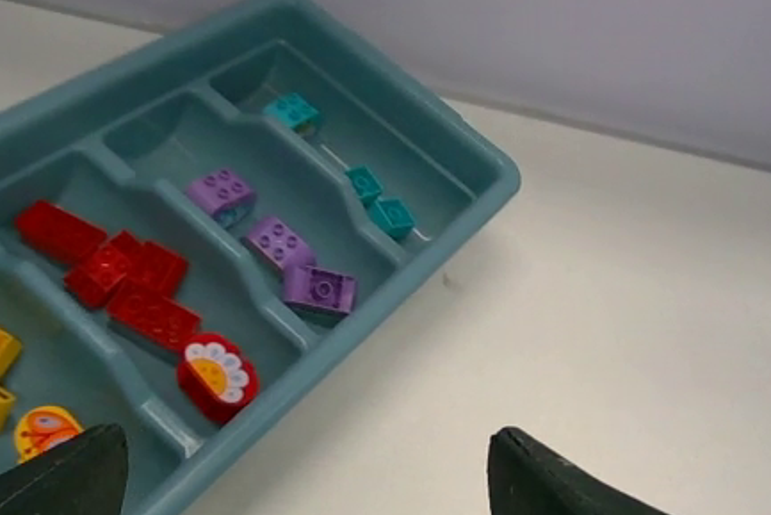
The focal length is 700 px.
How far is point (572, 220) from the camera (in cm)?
72.8
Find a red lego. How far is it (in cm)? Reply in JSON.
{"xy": [52, 232], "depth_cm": 53.0}
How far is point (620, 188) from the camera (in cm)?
77.4
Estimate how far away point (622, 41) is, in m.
0.74
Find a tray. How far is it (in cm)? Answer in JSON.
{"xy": [111, 145], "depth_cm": 56.6}
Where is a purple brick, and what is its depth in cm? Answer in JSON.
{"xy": [273, 241], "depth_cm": 58.0}
